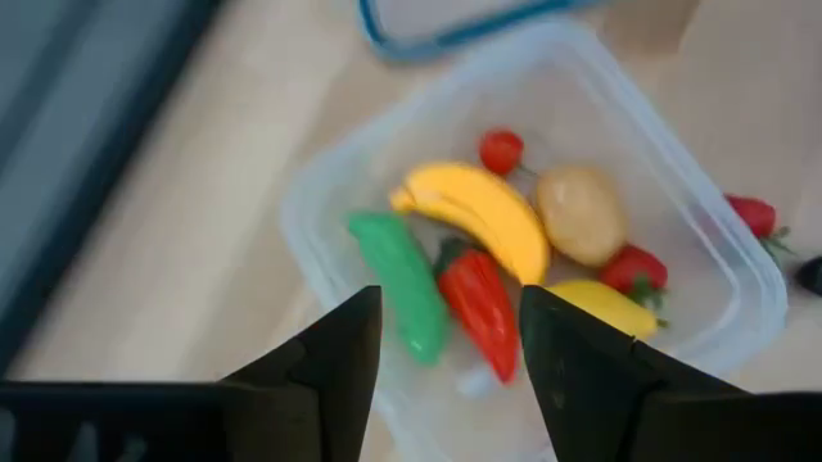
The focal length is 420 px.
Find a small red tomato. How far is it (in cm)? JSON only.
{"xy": [502, 149], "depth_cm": 23.2}
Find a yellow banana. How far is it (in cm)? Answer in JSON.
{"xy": [480, 212], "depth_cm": 21.6}
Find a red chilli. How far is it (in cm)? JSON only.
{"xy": [480, 308], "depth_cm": 21.6}
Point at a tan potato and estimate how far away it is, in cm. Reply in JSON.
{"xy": [581, 212], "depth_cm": 20.6}
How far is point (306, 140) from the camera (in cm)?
26.6
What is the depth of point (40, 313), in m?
0.270
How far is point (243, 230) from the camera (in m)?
0.263
